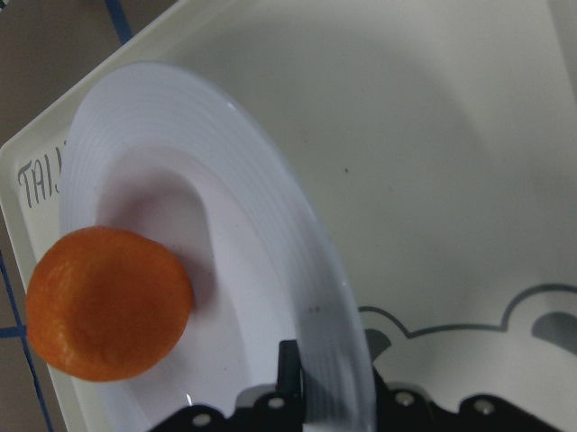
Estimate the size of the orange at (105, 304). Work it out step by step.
Physical size ≈ 6.7 cm
Edges: (31, 277), (181, 333)
Apparent size = √((181 − 31)² + (333 − 277)²) = 160 px
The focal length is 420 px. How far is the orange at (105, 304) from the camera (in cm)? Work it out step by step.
Distance = focal length × physical size ÷ apparent size = 420 × 6.7 ÷ 160 = 17.6 cm
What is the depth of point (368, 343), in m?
0.18
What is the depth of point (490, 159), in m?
0.14
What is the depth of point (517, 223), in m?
0.14
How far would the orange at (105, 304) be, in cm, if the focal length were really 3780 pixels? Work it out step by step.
Distance = focal length × physical size ÷ apparent size = 3780 × 6.7 ÷ 160 = 158.3 cm
